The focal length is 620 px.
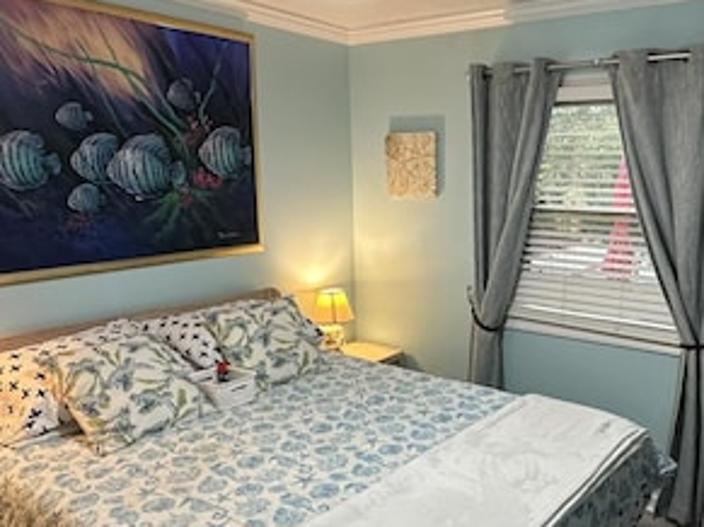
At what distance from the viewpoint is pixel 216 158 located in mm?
3256

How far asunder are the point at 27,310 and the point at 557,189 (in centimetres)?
244

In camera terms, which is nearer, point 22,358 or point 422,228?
point 22,358

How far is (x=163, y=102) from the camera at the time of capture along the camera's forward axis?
3057 millimetres

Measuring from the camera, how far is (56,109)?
9.03 ft

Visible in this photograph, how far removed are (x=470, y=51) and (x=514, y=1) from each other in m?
0.38

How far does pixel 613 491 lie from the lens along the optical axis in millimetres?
1899

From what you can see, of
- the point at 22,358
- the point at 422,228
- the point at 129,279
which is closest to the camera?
the point at 22,358

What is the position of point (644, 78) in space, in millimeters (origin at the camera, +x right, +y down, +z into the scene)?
(1325, -835, 2622)

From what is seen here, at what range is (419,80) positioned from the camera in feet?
11.7

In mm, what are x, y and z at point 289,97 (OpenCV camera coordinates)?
(-307, -912, 3593)

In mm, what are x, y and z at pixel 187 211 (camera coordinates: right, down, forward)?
(-750, -243, 3188)

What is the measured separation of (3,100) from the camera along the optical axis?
263cm

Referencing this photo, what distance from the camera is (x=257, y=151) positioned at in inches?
135

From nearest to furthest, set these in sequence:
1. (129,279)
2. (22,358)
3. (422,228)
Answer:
(22,358)
(129,279)
(422,228)

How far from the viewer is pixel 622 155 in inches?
111

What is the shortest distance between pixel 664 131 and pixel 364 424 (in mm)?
1826

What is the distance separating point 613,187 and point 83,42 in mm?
2412

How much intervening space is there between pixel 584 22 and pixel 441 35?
82 centimetres

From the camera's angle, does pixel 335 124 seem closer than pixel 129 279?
No

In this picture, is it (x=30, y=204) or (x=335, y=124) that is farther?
(x=335, y=124)

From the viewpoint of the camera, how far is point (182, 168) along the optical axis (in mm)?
3138

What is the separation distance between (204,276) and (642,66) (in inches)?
91.8
